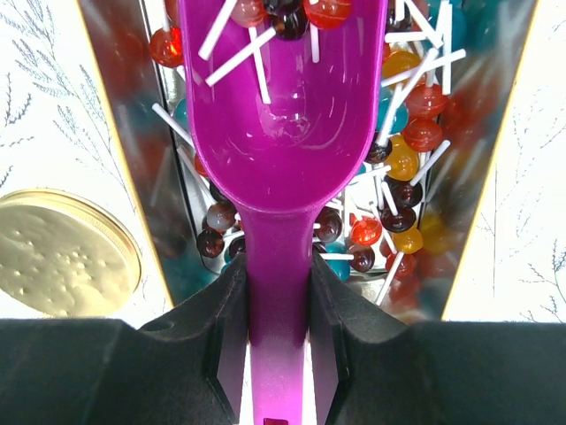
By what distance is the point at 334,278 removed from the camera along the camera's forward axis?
0.367 feet

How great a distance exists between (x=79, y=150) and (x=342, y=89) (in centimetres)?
12.3

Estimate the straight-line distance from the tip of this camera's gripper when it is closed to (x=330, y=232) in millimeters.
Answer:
30

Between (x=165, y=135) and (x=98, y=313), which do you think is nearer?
(x=165, y=135)

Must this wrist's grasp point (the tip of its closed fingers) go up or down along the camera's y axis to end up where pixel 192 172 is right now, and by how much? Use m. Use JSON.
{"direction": "up", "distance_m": 0.040}

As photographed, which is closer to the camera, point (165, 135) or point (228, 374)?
point (228, 374)

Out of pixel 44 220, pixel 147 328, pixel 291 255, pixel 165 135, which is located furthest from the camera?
pixel 44 220

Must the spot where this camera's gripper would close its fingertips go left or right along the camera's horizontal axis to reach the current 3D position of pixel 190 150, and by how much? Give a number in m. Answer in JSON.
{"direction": "left", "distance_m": 0.040}

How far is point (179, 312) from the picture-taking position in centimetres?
8.4

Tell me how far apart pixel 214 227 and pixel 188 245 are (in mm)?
23

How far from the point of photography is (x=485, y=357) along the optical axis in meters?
0.032

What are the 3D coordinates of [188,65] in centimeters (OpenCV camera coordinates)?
(-2.8, -4.5, 10.2)

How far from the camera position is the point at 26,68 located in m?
0.141

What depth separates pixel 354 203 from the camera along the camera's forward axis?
164mm

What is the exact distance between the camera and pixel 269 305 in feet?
0.389

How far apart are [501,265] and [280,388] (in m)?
0.143

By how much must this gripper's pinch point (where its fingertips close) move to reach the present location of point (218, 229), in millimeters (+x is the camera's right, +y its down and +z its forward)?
(-28, -13, 7)

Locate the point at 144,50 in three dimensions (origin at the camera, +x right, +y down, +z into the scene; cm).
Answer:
(-5.1, -6.1, 12.6)

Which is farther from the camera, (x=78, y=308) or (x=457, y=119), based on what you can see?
(x=78, y=308)

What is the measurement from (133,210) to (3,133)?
0.214ft

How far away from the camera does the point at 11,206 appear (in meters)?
0.165

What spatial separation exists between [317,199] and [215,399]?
2.47 inches

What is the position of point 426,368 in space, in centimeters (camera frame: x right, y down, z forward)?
(1.4, 1.5, 3.4)

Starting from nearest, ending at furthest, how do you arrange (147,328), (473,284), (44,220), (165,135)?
(147,328), (165,135), (44,220), (473,284)

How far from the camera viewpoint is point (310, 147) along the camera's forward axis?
12.5 cm

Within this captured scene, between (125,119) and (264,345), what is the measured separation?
0.089m

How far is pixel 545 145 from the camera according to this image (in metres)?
0.154
